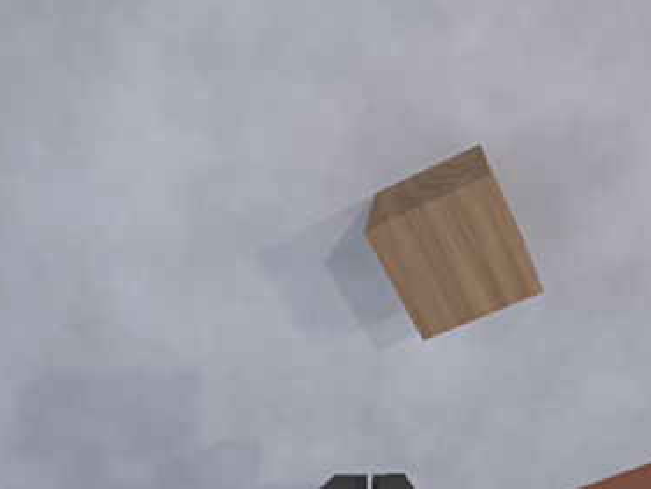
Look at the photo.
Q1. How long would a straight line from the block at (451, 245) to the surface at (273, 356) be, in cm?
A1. 12.0 cm

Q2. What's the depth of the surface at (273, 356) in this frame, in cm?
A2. 29.6 cm

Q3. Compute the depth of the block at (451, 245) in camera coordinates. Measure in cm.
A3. 21.1 cm

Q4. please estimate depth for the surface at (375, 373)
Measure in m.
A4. 0.290 m

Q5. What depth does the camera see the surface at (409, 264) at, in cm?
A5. 21.6 cm

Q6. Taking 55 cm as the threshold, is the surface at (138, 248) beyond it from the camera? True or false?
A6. False

